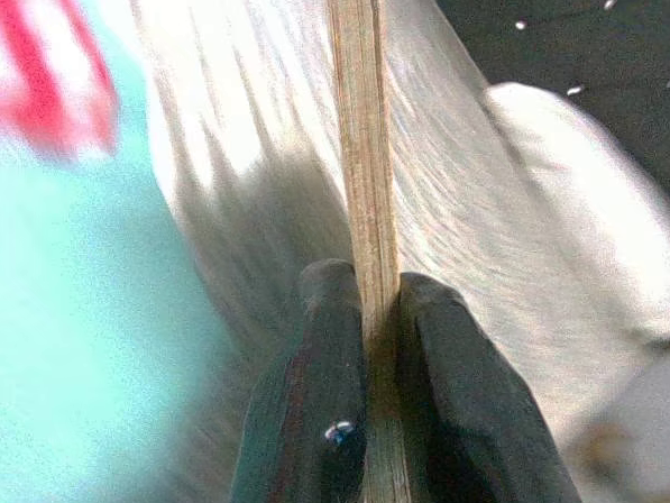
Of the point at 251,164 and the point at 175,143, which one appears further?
the point at 251,164

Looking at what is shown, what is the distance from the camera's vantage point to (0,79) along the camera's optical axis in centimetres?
13.2

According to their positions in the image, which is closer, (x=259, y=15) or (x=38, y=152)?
(x=38, y=152)

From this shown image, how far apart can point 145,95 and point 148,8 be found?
0.211 ft

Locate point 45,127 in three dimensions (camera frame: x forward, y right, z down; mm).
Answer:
(136, -85, -36)

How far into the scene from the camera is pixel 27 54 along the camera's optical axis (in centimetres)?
14.2

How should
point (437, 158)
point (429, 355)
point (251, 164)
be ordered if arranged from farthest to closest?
point (437, 158) → point (251, 164) → point (429, 355)

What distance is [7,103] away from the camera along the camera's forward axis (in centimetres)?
13.1

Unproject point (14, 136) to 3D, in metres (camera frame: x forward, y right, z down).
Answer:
(0.128, -0.089, -0.032)

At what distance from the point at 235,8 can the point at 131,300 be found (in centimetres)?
22.3

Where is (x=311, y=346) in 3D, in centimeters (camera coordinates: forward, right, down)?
(6.6, -0.3, 1.4)

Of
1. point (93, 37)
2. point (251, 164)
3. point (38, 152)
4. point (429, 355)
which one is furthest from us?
point (251, 164)

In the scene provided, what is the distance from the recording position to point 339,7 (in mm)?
78

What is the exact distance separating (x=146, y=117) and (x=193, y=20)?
96 mm

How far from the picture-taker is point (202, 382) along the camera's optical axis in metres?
0.131

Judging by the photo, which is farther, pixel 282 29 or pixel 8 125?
pixel 282 29

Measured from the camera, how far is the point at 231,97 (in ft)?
0.748

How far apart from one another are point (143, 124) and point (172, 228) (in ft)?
0.144

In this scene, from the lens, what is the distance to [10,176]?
0.122 metres

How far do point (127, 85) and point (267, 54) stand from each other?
0.434 ft

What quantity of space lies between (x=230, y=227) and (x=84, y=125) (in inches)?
2.34

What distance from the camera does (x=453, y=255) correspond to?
0.349 meters

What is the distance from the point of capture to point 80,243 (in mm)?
126
